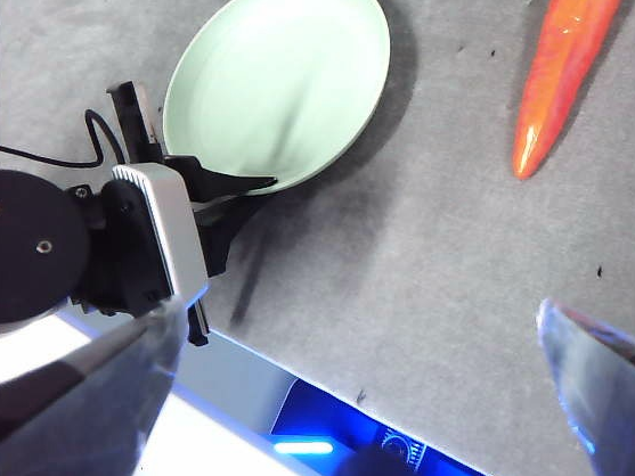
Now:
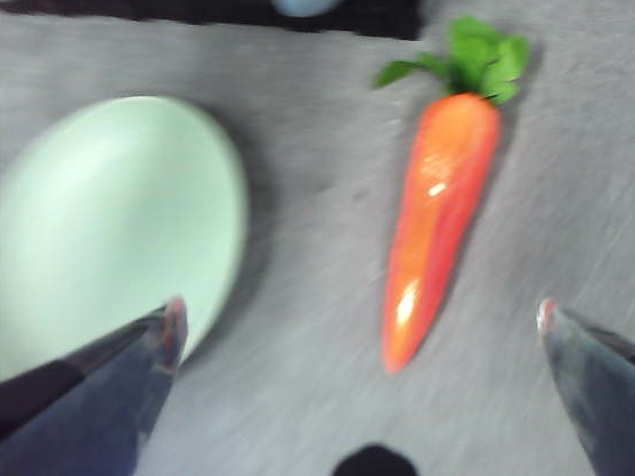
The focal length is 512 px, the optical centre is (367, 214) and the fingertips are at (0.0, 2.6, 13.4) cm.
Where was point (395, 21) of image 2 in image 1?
out of view
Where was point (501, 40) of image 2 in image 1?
out of view
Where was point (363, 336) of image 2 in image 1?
[492, 158]
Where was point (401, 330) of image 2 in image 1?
[531, 145]
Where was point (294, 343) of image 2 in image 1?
[434, 164]
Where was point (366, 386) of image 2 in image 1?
[495, 193]
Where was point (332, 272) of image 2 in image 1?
[466, 113]
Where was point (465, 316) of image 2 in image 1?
[583, 141]
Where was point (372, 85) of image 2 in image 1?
out of view
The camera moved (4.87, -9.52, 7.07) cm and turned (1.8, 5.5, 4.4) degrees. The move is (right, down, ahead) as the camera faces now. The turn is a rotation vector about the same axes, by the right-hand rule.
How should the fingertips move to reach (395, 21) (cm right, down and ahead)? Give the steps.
In image 1: out of view, so can't triangulate
Estimated depth ≈ 30.8 cm
Right of the camera = (x - centre x) × depth / focal length = (395 - 367) × 30.8 / 512 = 1.7 cm
Down from the camera = (y - centre y) × depth / focal length = (21 - 214) × 30.8 / 512 = -11.6 cm
From the fingertips = (right, down, depth) - fingertips = (1.7, -11.6, 30.8) - (0.0, 2.6, 13.4) = (1.7, -14.2, 17.4) cm
Between the fingers? no
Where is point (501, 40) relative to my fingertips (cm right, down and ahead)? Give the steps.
In image 1: out of view, so can't triangulate
Estimated depth ≈ 26.4 cm
Right of the camera = (x - centre x) × depth / focal length = (501 - 367) × 26.4 / 512 = 6.9 cm
Down from the camera = (y - centre y) × depth / focal length = (40 - 214) × 26.4 / 512 = -9.0 cm
From the fingertips = (right, down, depth) - fingertips = (6.9, -9.0, 26.4) - (0.0, 2.6, 13.4) = (6.9, -11.6, 13.0) cm
Between the fingers? no
